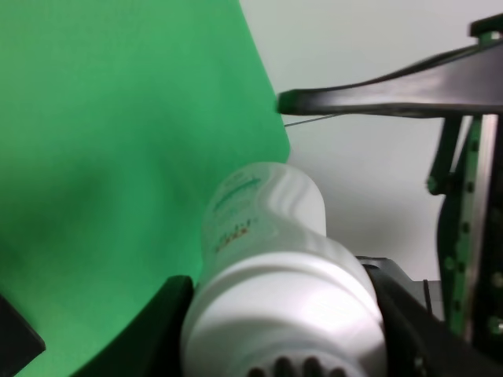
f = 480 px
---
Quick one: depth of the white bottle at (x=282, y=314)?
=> 3.5 in
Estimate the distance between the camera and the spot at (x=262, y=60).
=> 28.5 in
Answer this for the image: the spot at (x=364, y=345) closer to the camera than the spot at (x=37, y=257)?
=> yes
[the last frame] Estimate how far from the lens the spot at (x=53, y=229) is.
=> 14.9 in
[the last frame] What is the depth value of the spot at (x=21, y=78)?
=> 14.5 in
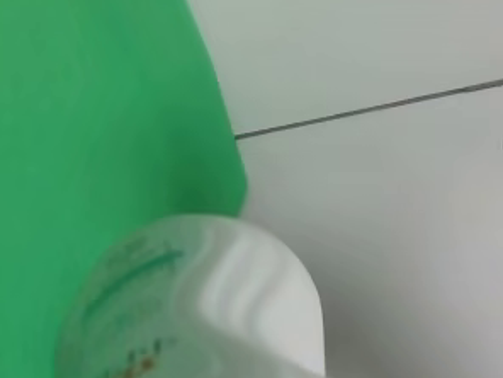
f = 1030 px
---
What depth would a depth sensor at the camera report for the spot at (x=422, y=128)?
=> 30.4 in
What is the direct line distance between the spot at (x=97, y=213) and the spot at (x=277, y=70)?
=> 9.2 in
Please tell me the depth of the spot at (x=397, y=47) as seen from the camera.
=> 29.3 in
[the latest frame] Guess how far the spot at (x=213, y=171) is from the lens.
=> 29.2 in
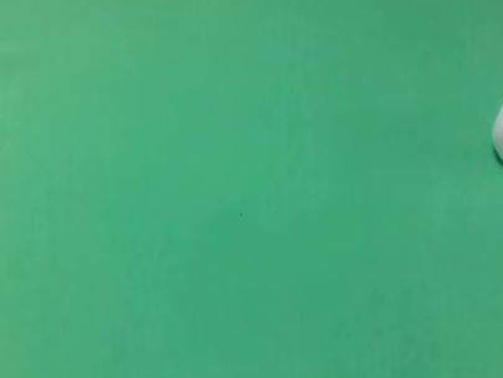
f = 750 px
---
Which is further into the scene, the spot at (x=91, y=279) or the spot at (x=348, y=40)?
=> the spot at (x=348, y=40)
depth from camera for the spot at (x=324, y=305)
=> 14.8 in
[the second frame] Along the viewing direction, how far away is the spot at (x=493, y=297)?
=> 33.2 in
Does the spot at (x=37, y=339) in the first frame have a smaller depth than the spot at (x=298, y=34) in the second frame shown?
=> yes
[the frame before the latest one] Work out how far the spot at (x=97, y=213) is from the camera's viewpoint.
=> 23.1 in
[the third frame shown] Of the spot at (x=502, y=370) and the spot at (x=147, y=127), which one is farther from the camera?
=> the spot at (x=147, y=127)
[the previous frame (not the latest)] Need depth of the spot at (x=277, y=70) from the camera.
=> 30.2 in
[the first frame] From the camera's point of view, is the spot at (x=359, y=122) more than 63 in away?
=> no
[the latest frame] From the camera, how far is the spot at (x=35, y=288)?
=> 14.7 in
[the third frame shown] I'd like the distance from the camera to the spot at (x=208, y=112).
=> 17.4 in
